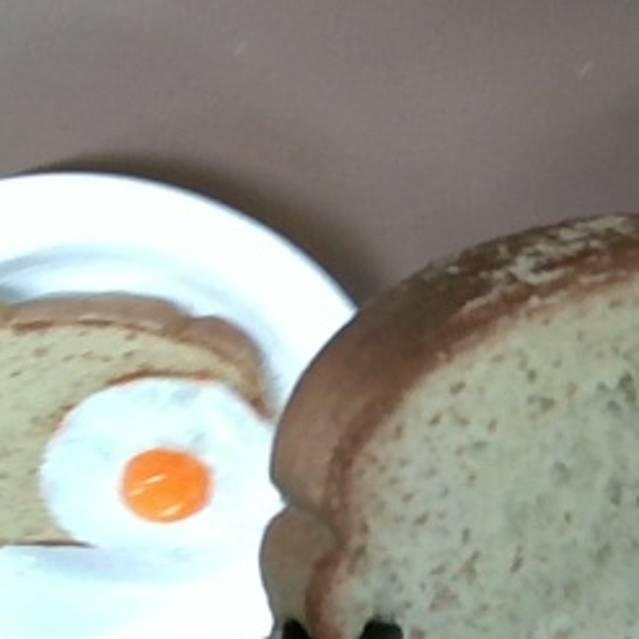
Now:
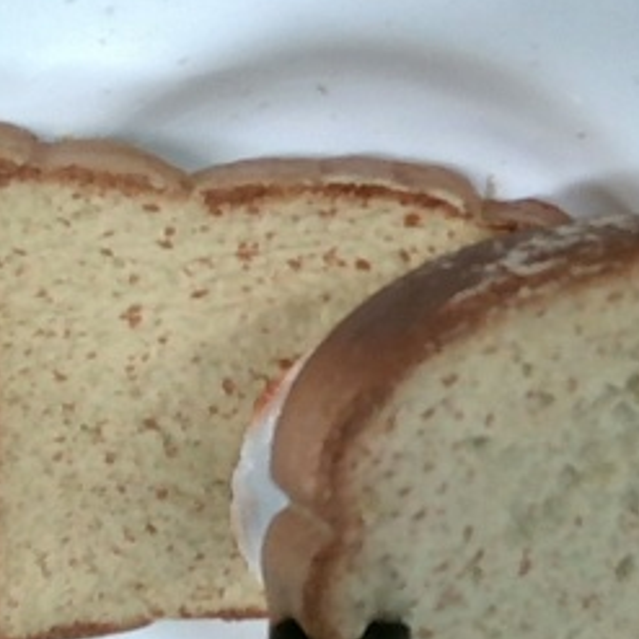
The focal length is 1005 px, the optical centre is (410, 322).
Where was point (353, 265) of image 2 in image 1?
[101, 359]
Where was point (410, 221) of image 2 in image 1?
[130, 337]
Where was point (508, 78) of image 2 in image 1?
[181, 262]
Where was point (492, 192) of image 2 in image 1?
[189, 313]
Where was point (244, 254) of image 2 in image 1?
[38, 354]
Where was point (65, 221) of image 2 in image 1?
out of view
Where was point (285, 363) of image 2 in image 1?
[66, 409]
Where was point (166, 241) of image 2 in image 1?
out of view
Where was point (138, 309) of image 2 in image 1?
out of view
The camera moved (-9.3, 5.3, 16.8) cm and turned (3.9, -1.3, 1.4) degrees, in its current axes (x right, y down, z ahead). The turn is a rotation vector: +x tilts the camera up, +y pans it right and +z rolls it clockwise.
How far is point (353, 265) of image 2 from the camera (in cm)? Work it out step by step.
Match in image 1: (101, 359)
Lens distortion: small
With the camera's turn undone = (101, 359) rotated by (-3.9, 1.3, -1.4) degrees = (126, 435)
Disparity in x = 126 - 353 = -227 px
Pixels from centre = 126 - 410 = -284 px
Depth = (focal length × move right - pixels from centre × move ahead) / disparity = (1005 × (-9.3) - (-284) × 16.8) / (-227) = (-9346.5 - (-4771.2)) / (-227) = -4575.3 / (-227) = 20.2 cm
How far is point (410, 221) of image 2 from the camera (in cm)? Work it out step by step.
Match in image 1: (130, 337)
Lens distortion: small
With the camera's turn undone = (130, 337) rotated by (-3.9, 1.3, -1.4) degrees = (155, 412)
Disparity in x = 155 - 410 = -255 px
Pixels from centre = 155 - 410 = -255 px
Depth = (focal length × move right - pixels from centre × move ahead) / disparity = (1005 × (-9.3) - (-255) × 16.8) / (-255) = (-9346.5 - (-4284)) / (-255) = -5062.5 / (-255) = 19.9 cm
